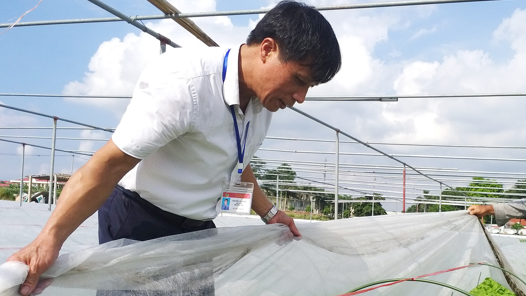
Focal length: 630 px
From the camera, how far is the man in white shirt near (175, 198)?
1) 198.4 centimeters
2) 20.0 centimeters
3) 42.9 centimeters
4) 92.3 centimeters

1)

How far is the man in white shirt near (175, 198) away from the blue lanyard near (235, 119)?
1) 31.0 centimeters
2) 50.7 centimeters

1)

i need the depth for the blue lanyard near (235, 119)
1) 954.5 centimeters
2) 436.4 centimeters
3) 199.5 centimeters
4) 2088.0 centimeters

3)

